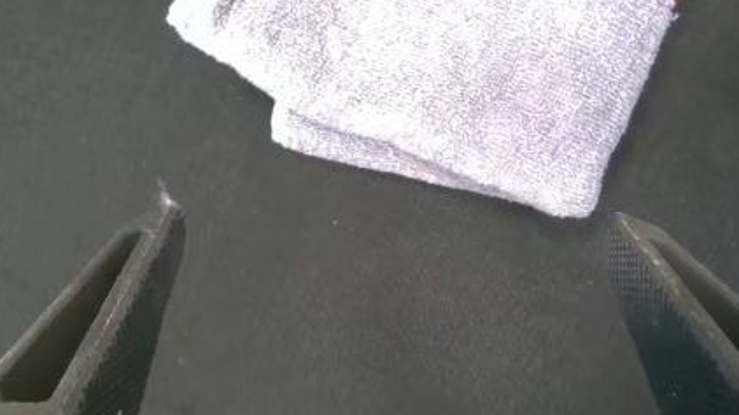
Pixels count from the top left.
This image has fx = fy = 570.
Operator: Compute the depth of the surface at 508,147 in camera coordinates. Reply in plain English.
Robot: Maybe 21.3 centimetres.
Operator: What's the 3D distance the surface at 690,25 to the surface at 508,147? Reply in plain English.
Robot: Just about 10.9 centimetres.
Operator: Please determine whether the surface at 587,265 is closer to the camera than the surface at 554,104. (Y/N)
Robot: N
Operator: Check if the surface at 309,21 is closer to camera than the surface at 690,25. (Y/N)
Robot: Y
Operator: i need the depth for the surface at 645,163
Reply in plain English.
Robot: The depth is 25.4 centimetres.
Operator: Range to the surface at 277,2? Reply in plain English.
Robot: Looks like 21.2 centimetres.
